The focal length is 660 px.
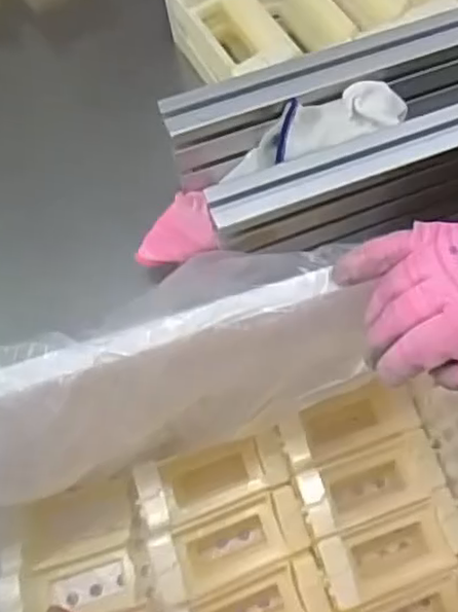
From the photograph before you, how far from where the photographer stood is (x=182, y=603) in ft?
1.65

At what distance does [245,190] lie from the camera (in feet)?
1.31

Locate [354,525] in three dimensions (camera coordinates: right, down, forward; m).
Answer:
(0.106, 0.178, 0.548)

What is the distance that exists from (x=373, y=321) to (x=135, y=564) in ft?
1.18

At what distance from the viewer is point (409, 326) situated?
0.34 meters

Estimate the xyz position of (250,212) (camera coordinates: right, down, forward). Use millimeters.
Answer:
(14, -57, 393)

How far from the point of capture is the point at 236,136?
0.44 m

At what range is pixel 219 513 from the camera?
0.56 m

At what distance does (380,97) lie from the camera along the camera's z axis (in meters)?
0.42

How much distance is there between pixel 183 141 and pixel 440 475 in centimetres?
34.1

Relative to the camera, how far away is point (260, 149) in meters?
0.45

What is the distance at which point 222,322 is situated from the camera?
36.2cm

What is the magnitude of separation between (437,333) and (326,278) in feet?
0.24

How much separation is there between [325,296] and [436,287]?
65 mm

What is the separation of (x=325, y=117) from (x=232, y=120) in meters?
0.06

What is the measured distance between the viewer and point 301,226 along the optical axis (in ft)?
1.39

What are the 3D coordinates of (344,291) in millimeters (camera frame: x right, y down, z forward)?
(66, -9, 367)
